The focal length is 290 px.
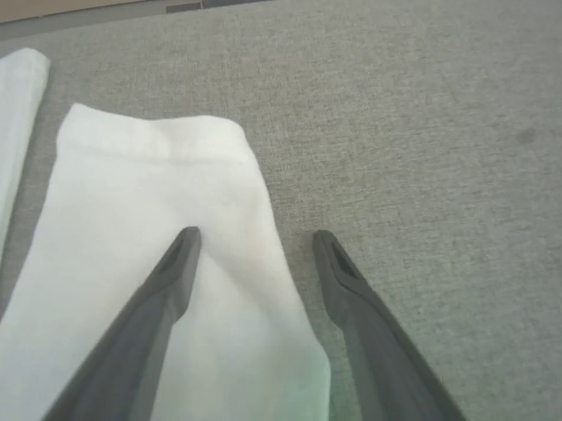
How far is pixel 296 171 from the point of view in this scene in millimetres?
115

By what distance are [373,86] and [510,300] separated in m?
0.099

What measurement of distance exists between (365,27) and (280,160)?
3.72 inches

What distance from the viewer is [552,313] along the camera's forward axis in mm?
110

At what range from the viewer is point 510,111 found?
0.138 meters

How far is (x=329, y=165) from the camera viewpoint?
118mm

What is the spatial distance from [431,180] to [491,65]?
7.7 cm

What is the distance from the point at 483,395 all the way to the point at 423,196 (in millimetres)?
69

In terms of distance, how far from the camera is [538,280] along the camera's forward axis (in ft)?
0.371

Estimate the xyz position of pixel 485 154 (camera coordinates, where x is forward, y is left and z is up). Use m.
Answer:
(0.128, -0.084, 0.023)

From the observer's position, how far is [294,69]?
0.136 metres

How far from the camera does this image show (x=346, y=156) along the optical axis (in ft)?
0.395

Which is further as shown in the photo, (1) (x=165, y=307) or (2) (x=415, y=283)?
(2) (x=415, y=283)

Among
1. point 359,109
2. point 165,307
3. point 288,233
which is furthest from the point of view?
point 359,109

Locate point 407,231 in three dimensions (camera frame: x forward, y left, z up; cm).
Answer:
(11.3, -4.6, -0.8)

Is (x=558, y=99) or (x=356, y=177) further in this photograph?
(x=558, y=99)

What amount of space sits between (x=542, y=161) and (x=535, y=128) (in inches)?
0.65

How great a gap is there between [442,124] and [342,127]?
4.3cm

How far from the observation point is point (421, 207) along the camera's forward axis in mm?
117

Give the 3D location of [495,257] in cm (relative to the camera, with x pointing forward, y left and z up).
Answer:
(11.4, -7.8, -1.7)

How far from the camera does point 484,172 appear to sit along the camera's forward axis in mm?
125

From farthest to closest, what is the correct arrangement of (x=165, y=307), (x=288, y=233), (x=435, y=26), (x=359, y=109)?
(x=435, y=26), (x=359, y=109), (x=288, y=233), (x=165, y=307)

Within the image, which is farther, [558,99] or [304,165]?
[558,99]
